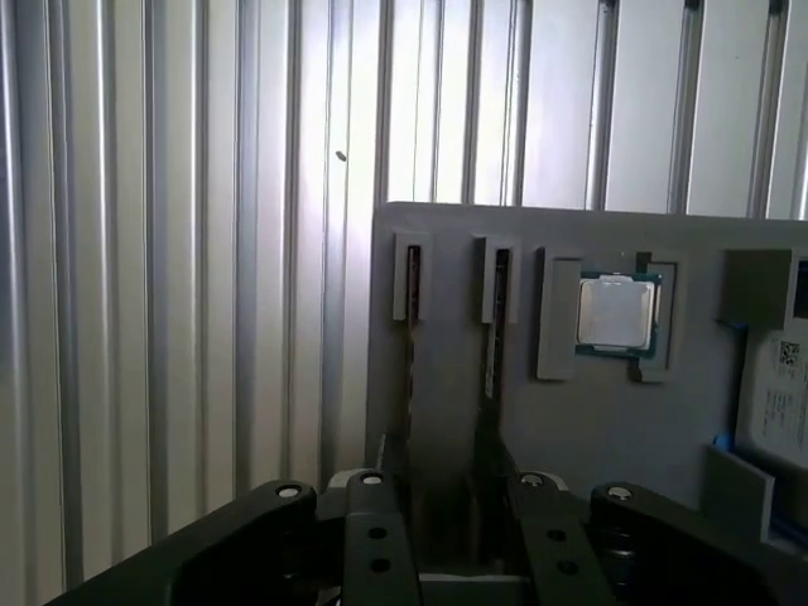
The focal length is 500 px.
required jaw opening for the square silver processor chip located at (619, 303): 32 mm
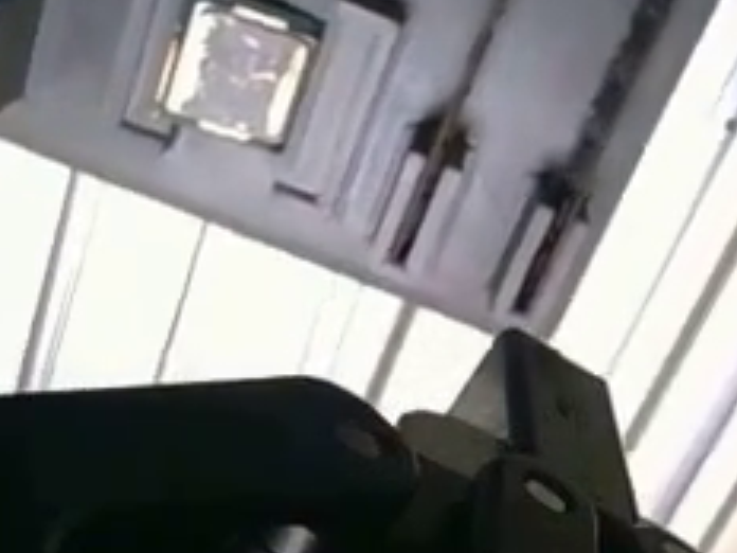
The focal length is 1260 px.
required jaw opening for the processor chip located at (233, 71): 33 mm
